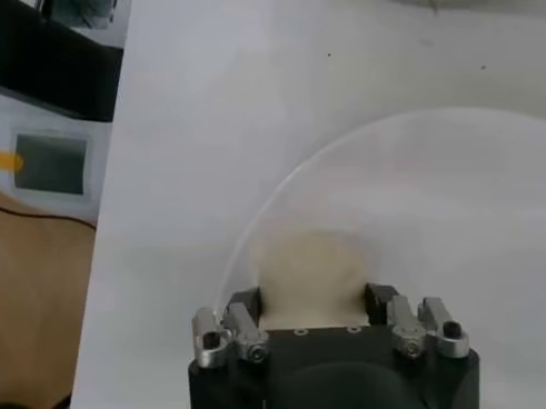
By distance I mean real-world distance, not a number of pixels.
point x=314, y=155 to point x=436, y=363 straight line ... 0.14m
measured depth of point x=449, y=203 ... 0.23m
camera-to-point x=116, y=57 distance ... 0.81m
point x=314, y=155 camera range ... 0.23m
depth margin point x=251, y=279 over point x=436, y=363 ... 0.10m
